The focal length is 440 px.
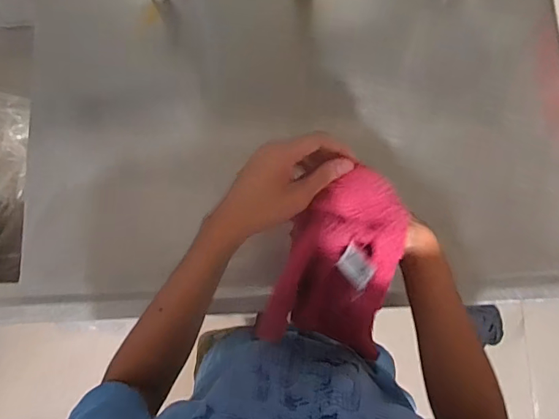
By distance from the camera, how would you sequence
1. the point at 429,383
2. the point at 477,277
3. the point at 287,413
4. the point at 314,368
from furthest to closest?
the point at 477,277 → the point at 429,383 → the point at 314,368 → the point at 287,413

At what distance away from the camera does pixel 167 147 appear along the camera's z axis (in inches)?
27.06

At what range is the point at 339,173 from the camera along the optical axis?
1.344 feet

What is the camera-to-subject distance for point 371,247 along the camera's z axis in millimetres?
386

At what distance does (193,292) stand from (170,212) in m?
0.266

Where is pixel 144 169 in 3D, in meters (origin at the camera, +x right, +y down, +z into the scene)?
(-0.207, -0.062, 0.676)

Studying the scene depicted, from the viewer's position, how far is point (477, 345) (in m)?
0.478

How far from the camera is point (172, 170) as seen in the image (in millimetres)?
689

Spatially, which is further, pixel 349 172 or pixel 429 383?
pixel 429 383

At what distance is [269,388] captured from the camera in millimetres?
407

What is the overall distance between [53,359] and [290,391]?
1432mm

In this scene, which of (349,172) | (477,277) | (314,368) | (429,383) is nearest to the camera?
(349,172)

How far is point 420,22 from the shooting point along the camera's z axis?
0.838m

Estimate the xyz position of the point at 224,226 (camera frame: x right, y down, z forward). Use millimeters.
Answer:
(-55, 17, 432)

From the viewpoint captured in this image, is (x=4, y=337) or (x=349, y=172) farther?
(x=4, y=337)

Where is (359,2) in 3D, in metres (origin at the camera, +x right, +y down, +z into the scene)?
(0.144, -0.374, 0.807)

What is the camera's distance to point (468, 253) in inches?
26.51

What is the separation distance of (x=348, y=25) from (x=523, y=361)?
131.7 cm

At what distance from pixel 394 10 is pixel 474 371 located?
642 millimetres

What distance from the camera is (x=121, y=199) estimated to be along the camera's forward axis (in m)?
0.669

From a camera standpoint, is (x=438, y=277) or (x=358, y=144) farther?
(x=358, y=144)

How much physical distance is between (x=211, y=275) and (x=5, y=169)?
73.7cm

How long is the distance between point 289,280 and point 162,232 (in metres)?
0.308
